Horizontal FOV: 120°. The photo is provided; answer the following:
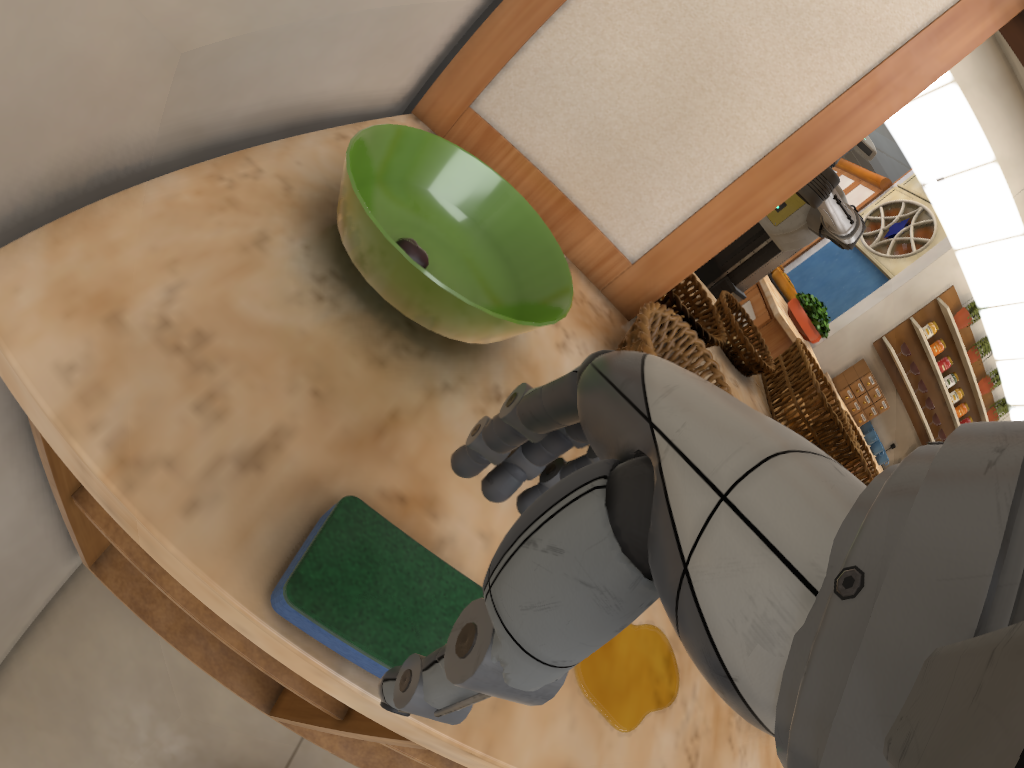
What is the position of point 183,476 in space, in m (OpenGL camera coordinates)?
(-0.159, -0.045, -0.197)

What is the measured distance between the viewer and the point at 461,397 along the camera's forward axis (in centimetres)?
36.2

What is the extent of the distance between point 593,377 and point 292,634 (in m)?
0.186

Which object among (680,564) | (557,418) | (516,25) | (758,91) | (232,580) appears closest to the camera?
(680,564)

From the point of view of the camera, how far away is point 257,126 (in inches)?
14.08

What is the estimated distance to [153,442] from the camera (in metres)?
0.193

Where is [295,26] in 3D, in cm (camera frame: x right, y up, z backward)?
(-16.7, 27.6, -28.1)

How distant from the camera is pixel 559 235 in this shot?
2.060 ft

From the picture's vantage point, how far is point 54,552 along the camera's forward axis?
0.517 m

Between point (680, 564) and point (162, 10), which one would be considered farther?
point (162, 10)

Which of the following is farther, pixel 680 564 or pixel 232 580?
pixel 232 580

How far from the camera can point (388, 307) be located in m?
0.360

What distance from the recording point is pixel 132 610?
642 millimetres

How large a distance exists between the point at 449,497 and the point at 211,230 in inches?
9.56

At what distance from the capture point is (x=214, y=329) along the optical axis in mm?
248

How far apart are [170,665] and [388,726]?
2.844ft

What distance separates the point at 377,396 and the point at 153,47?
0.892 ft

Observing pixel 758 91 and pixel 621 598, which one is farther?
pixel 758 91

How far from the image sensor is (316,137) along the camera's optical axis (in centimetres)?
41.4

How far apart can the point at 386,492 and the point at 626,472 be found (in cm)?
21.6

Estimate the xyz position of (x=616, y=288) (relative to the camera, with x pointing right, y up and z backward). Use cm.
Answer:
(14.2, 13.0, -64.5)

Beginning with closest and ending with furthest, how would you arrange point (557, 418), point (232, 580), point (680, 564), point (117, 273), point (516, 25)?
point (680, 564) → point (557, 418) → point (232, 580) → point (117, 273) → point (516, 25)

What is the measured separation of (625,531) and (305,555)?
164 mm
